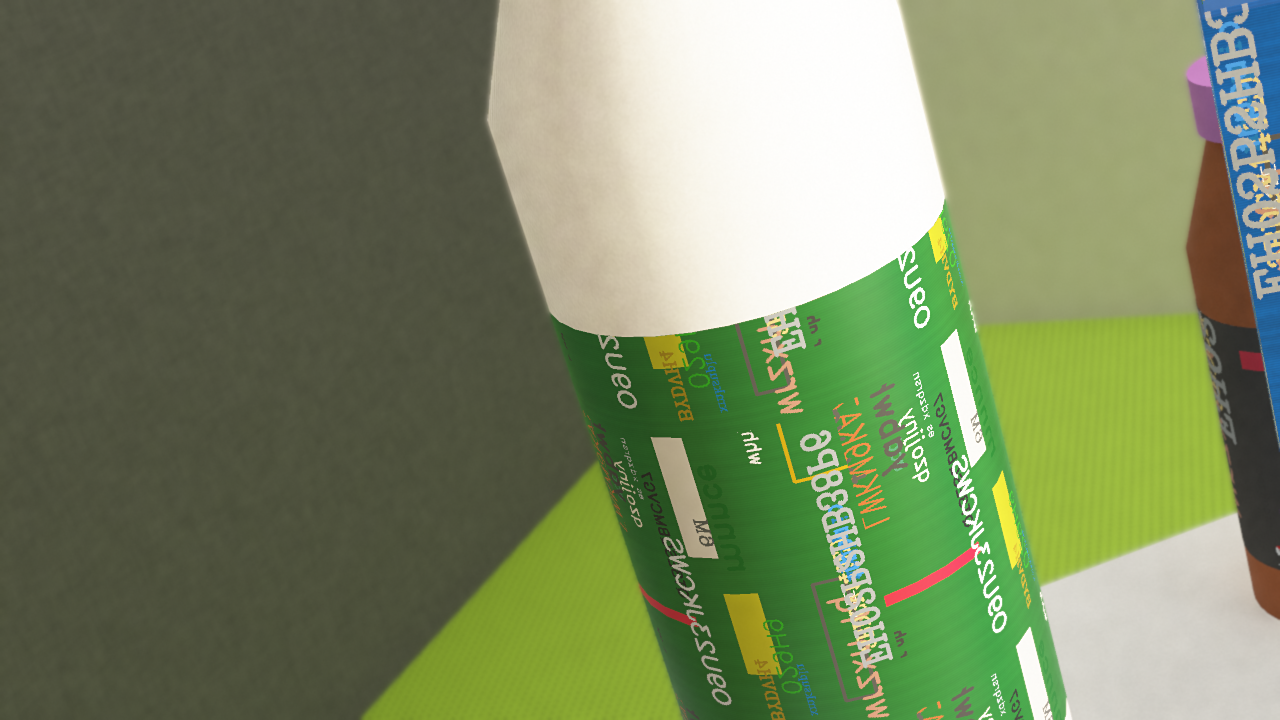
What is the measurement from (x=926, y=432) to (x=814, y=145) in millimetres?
58

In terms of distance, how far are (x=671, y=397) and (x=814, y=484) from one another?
2.9 centimetres

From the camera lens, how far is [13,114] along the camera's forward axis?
289.3cm

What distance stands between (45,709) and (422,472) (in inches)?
35.57

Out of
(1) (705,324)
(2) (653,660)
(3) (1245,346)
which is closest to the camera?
(1) (705,324)

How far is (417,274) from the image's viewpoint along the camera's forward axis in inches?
143.52

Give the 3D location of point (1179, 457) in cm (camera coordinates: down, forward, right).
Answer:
(16.0, 348.2, 88.4)

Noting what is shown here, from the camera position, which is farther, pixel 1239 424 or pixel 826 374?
pixel 1239 424

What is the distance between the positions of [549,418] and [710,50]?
363.4 cm

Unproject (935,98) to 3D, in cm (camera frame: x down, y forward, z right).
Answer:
(-49.0, 398.4, 55.4)

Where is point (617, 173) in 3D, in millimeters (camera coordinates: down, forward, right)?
(-31, 351, -4)

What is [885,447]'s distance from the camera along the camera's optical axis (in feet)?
1.219

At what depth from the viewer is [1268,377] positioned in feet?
1.143

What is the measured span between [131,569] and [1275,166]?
2854 mm

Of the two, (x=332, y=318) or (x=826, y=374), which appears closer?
(x=826, y=374)

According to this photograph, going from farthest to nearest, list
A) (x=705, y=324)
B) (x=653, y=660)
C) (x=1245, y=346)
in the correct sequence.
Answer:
(x=653, y=660), (x=1245, y=346), (x=705, y=324)

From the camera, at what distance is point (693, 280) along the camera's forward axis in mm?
356

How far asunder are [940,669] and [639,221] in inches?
4.05

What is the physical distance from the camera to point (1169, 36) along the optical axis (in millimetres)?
3719

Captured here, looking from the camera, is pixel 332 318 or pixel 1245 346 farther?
pixel 332 318

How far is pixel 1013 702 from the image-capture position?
401mm

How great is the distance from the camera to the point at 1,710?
111.48 inches

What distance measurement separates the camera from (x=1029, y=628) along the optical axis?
405 mm
